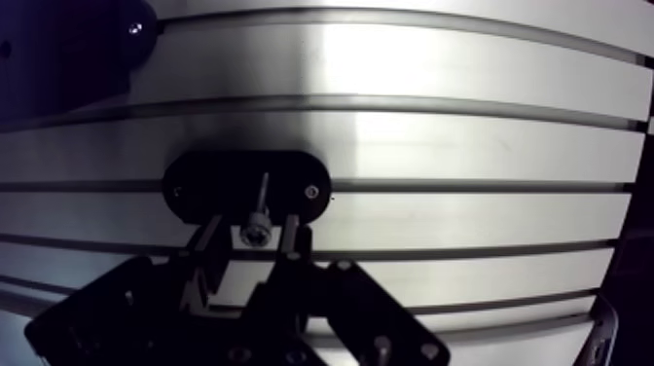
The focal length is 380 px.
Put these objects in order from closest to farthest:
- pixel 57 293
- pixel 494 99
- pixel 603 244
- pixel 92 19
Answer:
pixel 92 19, pixel 494 99, pixel 603 244, pixel 57 293

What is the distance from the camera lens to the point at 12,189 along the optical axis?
23.3 cm

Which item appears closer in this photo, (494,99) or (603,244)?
(494,99)

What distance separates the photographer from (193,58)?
19.6cm

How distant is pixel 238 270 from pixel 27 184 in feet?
0.630

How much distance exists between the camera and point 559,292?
10.17 inches

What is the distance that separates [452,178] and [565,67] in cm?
10.8

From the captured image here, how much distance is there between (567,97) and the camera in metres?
0.198

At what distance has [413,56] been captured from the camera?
195 mm

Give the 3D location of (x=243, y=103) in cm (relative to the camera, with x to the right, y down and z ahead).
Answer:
(-4.7, -5.3, 21.2)

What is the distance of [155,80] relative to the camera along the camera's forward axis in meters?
0.200

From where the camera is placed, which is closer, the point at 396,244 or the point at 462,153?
the point at 462,153

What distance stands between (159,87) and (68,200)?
119mm

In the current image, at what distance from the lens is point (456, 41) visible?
0.623ft

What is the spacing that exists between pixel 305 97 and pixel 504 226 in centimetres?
15.8

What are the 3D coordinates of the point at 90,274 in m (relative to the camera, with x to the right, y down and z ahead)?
(-0.191, 0.066, 0.257)

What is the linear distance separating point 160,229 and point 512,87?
0.247 metres

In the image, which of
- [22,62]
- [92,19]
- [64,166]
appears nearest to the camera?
[22,62]

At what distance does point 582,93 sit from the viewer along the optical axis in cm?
19.7

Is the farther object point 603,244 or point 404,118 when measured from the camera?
point 603,244

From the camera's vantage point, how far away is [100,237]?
24.3 centimetres

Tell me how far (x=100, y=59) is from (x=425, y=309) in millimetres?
274

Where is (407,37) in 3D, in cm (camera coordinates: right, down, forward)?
(4.7, -8.6, 19.0)
